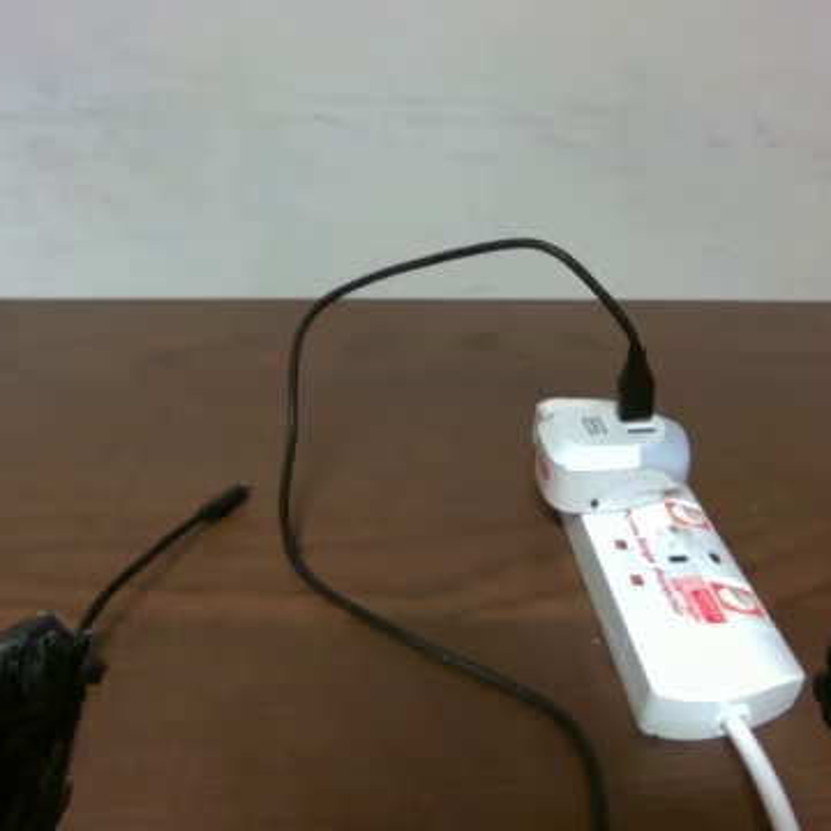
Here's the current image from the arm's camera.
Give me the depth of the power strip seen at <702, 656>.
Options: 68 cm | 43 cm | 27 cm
27 cm
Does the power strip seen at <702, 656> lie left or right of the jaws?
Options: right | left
right
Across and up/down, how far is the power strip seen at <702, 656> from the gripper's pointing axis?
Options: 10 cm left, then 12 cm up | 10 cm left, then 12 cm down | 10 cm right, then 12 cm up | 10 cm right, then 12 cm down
10 cm right, then 12 cm down
